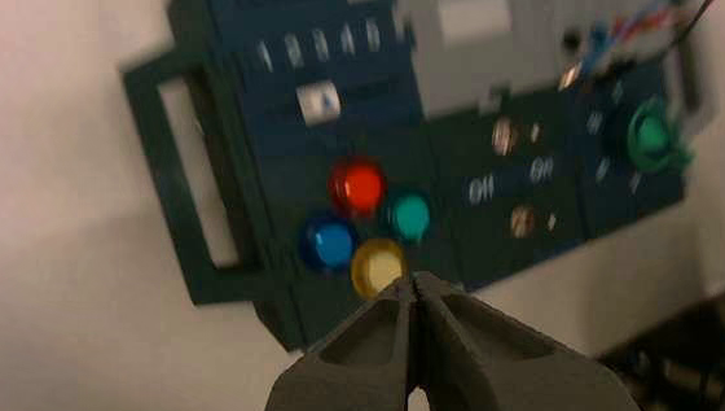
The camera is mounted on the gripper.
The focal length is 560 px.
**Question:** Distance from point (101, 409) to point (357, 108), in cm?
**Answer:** 21.7 cm

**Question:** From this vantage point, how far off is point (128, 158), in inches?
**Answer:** 12.1 in

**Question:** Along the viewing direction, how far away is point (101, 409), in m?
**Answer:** 0.312 m

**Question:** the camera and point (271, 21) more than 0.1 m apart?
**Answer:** Yes

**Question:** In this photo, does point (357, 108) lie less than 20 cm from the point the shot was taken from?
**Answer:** No

